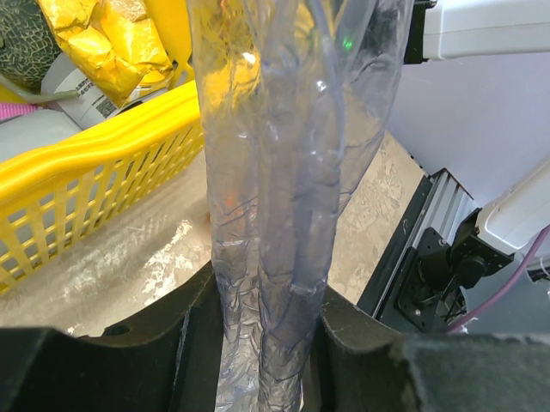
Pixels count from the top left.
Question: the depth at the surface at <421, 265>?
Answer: 0.558 m

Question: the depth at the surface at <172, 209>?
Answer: 0.402 m

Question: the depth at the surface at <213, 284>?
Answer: 0.111 m

